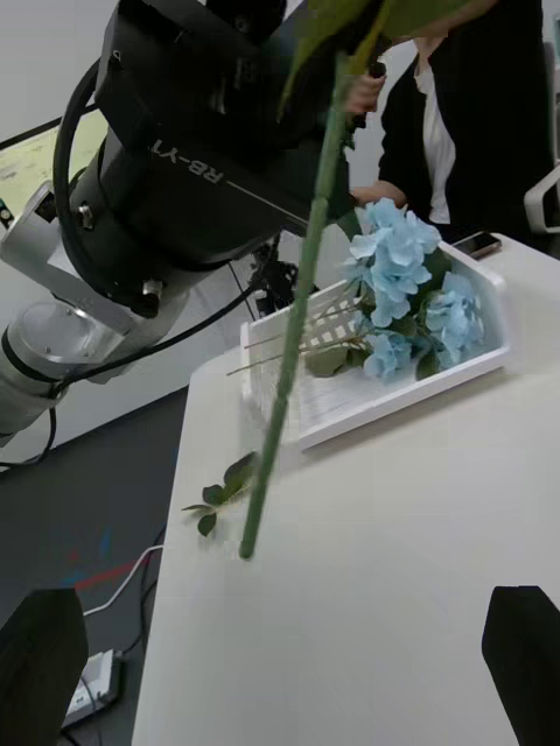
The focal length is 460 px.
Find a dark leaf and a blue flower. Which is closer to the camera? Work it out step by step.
Dark leaf: at (207, 525), depth: about 60.1 cm
Blue flower: at (390, 353), depth: about 67.8 cm
Comparison: 60.1 < 67.8
Closer to the camera: dark leaf
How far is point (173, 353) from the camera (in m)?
2.54
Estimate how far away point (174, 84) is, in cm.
17.2
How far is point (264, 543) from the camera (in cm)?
55.9
